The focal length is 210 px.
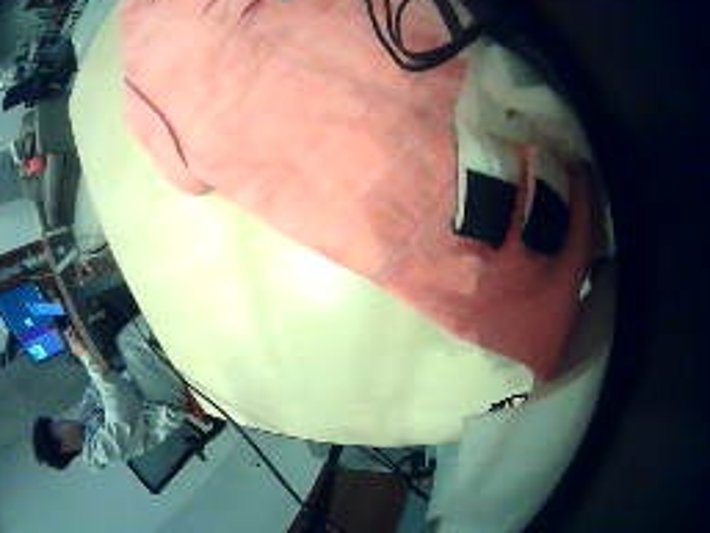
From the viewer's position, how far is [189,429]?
74.9cm

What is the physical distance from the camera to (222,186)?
10.9cm

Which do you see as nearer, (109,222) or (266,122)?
(266,122)

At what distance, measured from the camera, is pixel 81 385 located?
20.39 inches

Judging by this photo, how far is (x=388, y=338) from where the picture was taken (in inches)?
6.01

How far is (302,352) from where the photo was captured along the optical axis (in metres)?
0.169

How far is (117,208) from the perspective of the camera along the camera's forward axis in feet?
0.469

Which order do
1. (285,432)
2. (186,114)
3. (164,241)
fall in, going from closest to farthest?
(186,114) → (164,241) → (285,432)

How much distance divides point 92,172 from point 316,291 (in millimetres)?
399

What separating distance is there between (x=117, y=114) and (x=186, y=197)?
181mm

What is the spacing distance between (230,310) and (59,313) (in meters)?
1.179

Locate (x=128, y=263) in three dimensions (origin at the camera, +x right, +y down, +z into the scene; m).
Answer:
(-0.313, -0.011, 0.172)

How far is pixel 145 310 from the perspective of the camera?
0.199m

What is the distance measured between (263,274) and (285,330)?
0.052 m

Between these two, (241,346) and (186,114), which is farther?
(241,346)

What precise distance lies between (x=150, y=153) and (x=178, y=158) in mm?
40

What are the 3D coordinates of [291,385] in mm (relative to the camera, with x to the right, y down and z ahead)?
(-54, 121, 185)

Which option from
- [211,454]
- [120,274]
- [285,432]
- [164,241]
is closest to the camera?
[164,241]

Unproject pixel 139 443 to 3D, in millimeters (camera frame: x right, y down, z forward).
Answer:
(-842, 859, 369)

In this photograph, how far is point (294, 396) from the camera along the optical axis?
0.190 meters

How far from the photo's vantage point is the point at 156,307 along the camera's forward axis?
190 millimetres

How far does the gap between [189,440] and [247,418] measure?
103.8 cm
